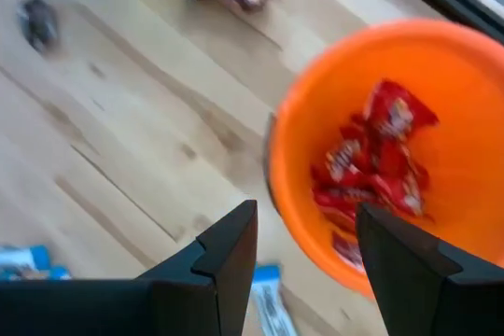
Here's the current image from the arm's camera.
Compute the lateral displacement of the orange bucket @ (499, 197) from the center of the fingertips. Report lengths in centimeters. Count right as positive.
13
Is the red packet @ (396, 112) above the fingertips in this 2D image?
yes
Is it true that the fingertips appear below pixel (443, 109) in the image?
yes
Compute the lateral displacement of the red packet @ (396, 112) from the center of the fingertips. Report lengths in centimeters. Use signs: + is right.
8
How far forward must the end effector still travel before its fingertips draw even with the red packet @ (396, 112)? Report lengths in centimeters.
15
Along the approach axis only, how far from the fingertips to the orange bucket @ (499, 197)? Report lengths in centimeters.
9
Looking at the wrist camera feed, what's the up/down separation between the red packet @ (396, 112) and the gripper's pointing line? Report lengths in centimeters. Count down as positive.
-1
